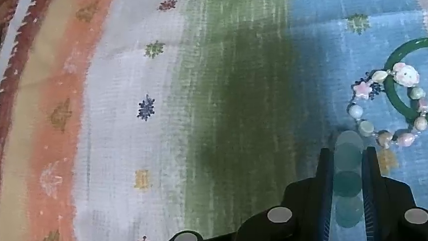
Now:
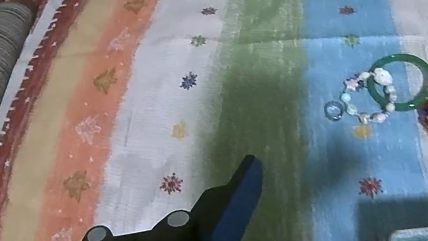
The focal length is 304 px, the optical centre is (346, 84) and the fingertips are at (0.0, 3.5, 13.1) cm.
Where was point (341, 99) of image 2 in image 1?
[350, 114]
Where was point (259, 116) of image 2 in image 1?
[239, 152]
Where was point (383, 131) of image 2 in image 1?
[412, 157]
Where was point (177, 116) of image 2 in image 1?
[137, 158]
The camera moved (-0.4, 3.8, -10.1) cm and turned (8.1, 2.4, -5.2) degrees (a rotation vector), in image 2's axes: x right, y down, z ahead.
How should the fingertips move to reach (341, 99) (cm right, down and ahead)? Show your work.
In image 1: (350, 114)
Lens distortion: small
Corrected for the turn = (350, 114) rotated by (-8.1, -2.4, 5.2) degrees = (332, 158)
Disparity in y = 158 - 99 = 59 px
Pixels from centre = 158 - 84 = 74 px
Depth = (focal length * move down - pixels from centre * move ahead) / disparity = (304 * 3.8 - 74 * (-10.1)) / 59 = (1155.2 - (-747.4)) / 59 = 1902.6 / 59 = 32.2 cm
Right of the camera = (x - centre x) * depth / focal length = (341 - 346) * 32.2 / 304 = -0.5 cm
Down from the camera = (y - centre y) * depth / focal length = (99 - 84) * 32.2 / 304 = 1.6 cm
From the fingertips = (right, down, depth) - fingertips = (-0.5, 1.6, 32.2) - (0.0, 3.5, 13.1) = (-0.5, -1.9, 19.1) cm
Between the fingers? no
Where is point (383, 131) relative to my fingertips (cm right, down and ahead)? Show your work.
In image 1: (412, 157)
Lens distortion: small
Corrected for the turn = (412, 157) rotated by (-8.1, -2.4, 5.2) degrees = (392, 209)
Disparity in y = 209 - 131 = 78 px
Pixels from centre = 209 - 84 = 125 px
Depth = (focal length * move down - pixels from centre * move ahead) / disparity = (304 * 3.8 - 125 * (-10.1)) / 78 = (1155.2 - (-1262.5)) / 78 = 2417.7 / 78 = 31.0 cm
Right of the camera = (x - centre x) * depth / focal length = (383 - 346) * 31.0 / 304 = 3.8 cm
Down from the camera = (y - centre y) * depth / focal length = (131 - 84) * 31.0 / 304 = 4.8 cm
From the fingertips = (right, down, depth) - fingertips = (3.8, 4.8, 31.0) - (0.0, 3.5, 13.1) = (3.8, 1.3, 17.9) cm
Between the fingers? no
